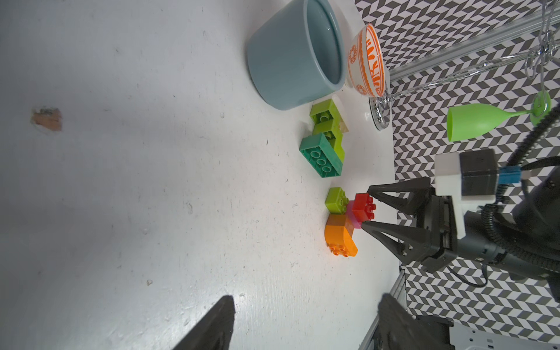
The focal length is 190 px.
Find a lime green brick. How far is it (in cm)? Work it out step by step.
Location: (337, 201)
Endpoints: (333, 213), (340, 187)
Apparent size = sqrt((340 - 333)**2 + (213 - 187)**2) = 27 px
Actual size ~ 4.0 cm
Distance from the camera = focal length * actual size / apparent size = 190 * 4.0 / 27 = 28.1 cm
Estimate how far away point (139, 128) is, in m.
0.123
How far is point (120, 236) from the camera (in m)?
0.113
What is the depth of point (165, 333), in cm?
12.9
